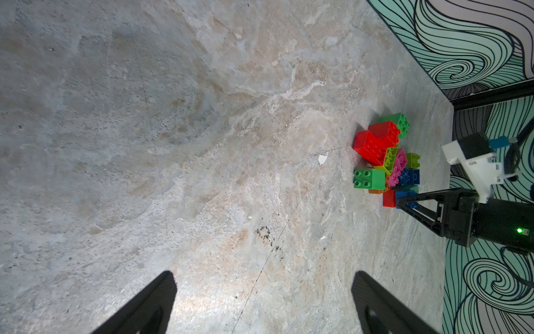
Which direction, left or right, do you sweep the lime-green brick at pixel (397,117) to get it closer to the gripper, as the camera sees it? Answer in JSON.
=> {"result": "left"}
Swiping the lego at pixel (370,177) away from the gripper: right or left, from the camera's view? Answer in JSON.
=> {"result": "right"}
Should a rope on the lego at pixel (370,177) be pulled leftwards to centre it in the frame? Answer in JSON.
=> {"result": "yes"}
